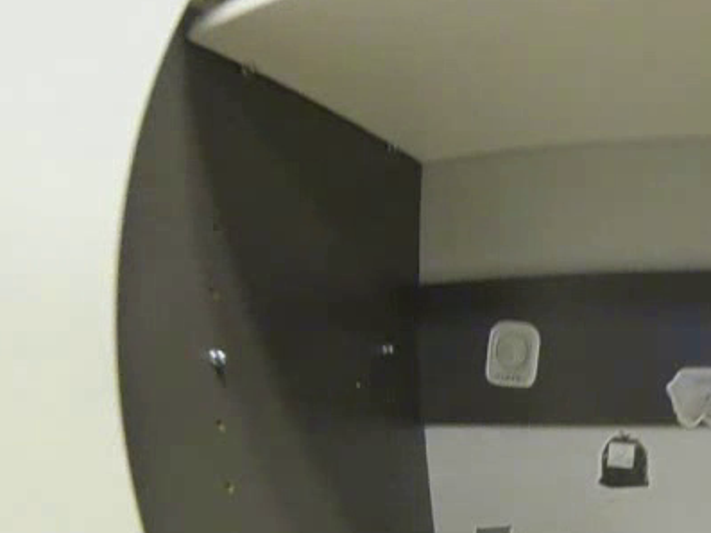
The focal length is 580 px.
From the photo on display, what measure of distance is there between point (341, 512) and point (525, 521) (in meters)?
0.154

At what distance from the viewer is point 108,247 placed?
0.200 metres

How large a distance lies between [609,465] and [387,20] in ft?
1.126

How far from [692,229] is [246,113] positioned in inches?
11.33

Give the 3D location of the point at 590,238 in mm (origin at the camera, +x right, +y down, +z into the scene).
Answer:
(158, -25, 371)

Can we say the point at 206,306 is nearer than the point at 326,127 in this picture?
Yes

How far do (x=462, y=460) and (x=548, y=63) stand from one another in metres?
0.313

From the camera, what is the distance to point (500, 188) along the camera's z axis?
1.353 ft

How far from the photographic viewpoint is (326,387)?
321mm

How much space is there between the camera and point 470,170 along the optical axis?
42.8cm

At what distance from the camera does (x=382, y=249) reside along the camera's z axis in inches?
15.42

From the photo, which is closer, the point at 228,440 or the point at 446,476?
the point at 228,440

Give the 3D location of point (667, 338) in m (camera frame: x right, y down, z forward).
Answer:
(0.202, 0.049, 0.332)

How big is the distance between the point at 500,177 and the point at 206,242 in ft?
0.789

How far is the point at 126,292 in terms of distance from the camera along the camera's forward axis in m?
0.209

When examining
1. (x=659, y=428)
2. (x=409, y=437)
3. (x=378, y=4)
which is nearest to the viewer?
(x=378, y=4)

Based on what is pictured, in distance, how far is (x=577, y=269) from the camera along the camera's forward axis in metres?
0.372

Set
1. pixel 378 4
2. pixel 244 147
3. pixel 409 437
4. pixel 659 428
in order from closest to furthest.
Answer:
pixel 378 4
pixel 244 147
pixel 659 428
pixel 409 437

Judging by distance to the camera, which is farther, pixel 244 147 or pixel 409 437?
pixel 409 437

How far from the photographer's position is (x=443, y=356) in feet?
1.363

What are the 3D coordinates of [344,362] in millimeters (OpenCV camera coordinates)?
(-7, 63, 339)

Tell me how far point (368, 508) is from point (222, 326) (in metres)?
0.170

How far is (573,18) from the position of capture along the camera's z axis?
234 mm
